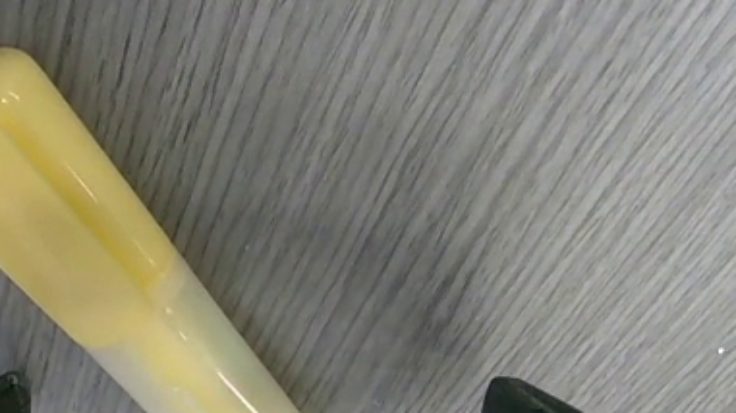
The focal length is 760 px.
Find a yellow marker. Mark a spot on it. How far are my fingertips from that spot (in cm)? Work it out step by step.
Where the fingertips would meet: pixel (262, 384), depth ≈ 14.9 cm
Yellow marker: pixel (116, 286), depth ≈ 11.5 cm
Ahead = object depth − fingertip depth = 11.5 − 14.9 = -3.4 cm
Right of the fingertips ≈ -2.1 cm
Down from the fingertips ≈ -1.9 cm
Total distance = √(ahead² + right² + down²) = √((-3.4)² + (-2.1)² + (-1.9)²) = 4.4 cm
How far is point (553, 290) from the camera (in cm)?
14.7
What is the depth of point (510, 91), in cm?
11.8
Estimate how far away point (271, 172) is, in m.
0.12
